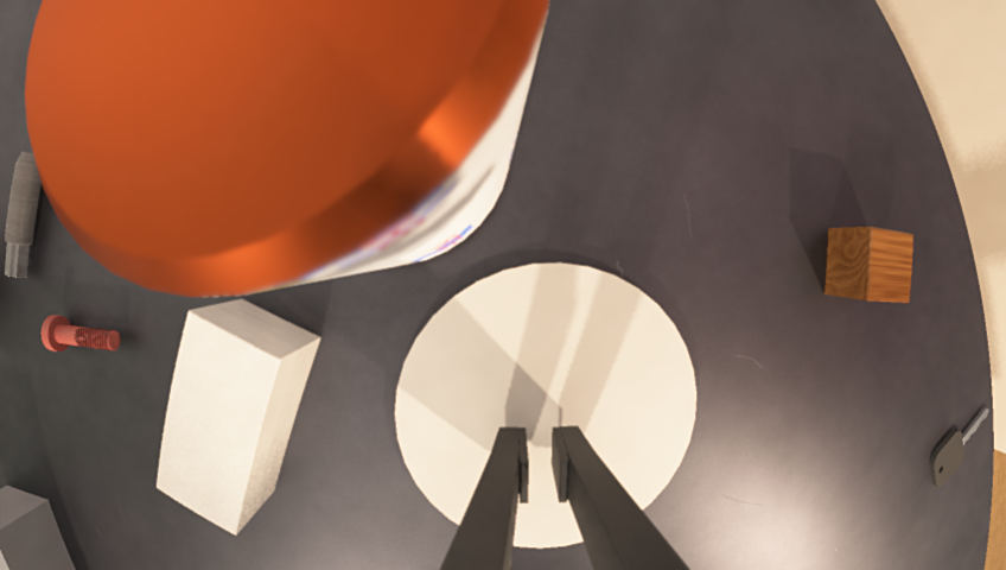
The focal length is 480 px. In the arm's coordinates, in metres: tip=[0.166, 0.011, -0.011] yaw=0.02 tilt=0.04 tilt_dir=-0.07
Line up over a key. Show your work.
Key: at (952, 451)
Spot straight below the gripper: (537, 441)
Offset right in the picture ≈ 0.223 m
Offset up in the picture ≈ -0.038 m
Picture right, in the arm's axes = (cos(yaw), sin(yaw)) = (cos(0.02), sin(0.02)) = (1.000, 0.020)
Picture up, in the arm's axes = (-sin(yaw), cos(yaw)) = (-0.020, 1.000)
Move = offset right × picture right + offset up × picture up = 0.223 × (1.000, 0.020) + (-0.038) × (-0.020, 1.000) = (0.224, -0.034) m
New position = tip + move = (0.166, 0.011) + (0.224, -0.034) = (0.390, -0.023) m
Distance to move = √(0.224² + (-0.034)²) = 0.227 m
Lined up already (within 0.02 m)? 0.227 ≥ 0.02, so no
